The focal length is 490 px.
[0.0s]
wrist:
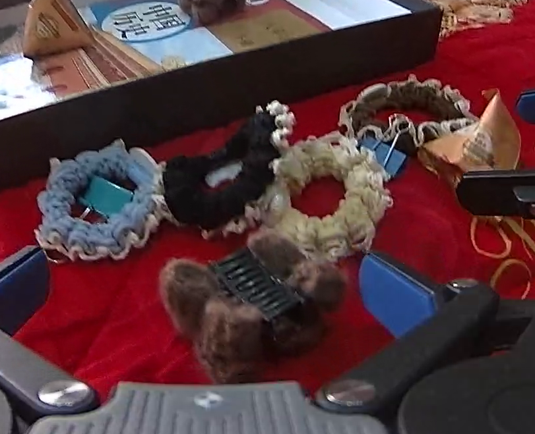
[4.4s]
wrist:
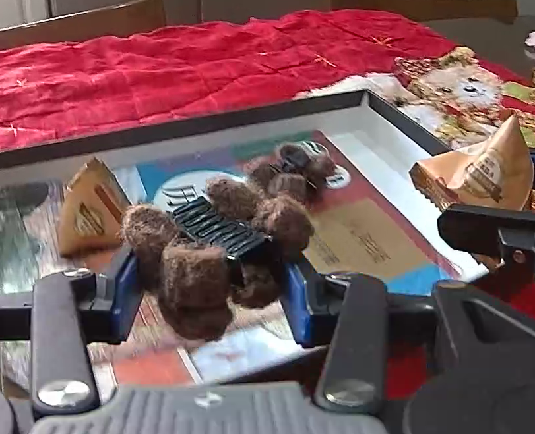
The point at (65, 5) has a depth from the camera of 1219 millimeters.
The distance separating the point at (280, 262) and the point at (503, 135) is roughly 105 millimeters.
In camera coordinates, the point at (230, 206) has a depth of 147 millimeters.
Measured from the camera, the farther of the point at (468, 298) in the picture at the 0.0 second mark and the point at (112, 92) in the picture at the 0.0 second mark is the point at (112, 92) in the picture at the 0.0 second mark.
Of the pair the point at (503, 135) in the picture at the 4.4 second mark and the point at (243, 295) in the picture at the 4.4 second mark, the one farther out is the point at (503, 135) in the picture at the 4.4 second mark.
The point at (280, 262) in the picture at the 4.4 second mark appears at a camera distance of 136 millimeters.
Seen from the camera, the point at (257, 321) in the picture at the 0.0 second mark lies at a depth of 150 millimeters.
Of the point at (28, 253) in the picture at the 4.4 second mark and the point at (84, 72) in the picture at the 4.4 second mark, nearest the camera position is the point at (28, 253) in the picture at the 4.4 second mark.
